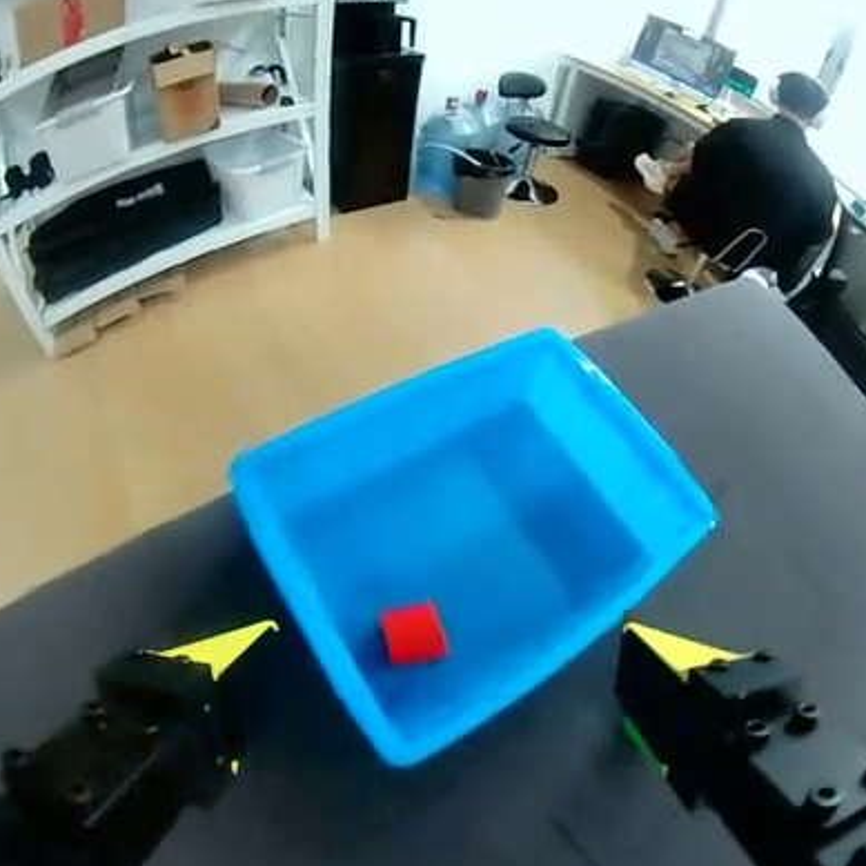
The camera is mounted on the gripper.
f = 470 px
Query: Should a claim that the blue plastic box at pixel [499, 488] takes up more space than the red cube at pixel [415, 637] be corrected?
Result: No.
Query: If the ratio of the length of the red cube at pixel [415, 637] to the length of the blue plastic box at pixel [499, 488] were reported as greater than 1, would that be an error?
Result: Yes.
